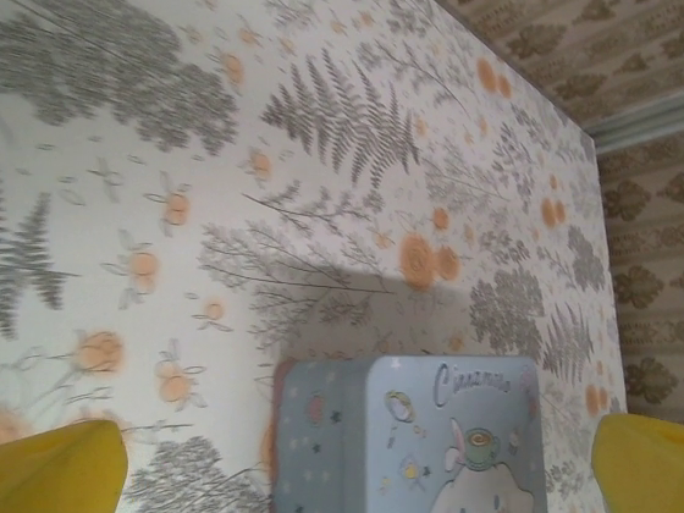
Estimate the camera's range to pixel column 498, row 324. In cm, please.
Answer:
44.9 centimeters.
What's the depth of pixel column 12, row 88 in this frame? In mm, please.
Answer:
202 millimeters.
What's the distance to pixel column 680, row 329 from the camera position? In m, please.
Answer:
0.675 meters.
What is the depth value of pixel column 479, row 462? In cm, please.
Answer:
26.0 centimeters.
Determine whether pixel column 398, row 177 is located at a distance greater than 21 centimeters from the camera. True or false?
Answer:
True.
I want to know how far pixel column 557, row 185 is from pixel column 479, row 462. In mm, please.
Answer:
459 millimeters.
